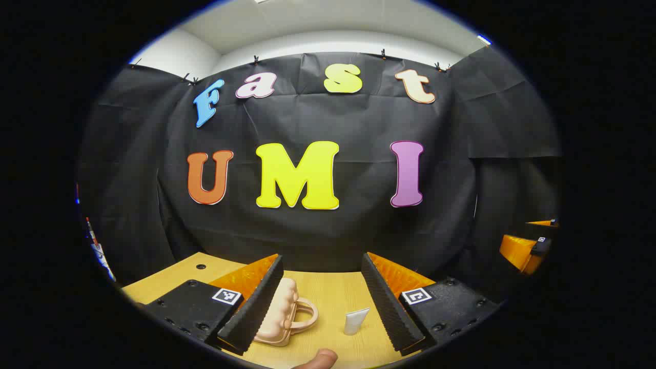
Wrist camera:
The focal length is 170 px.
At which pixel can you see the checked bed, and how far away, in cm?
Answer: The camera can't see the checked bed from here.
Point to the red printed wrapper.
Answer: I don't see any red printed wrapper in this image.
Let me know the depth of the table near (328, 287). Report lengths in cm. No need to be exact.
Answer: ~51 centimetres.
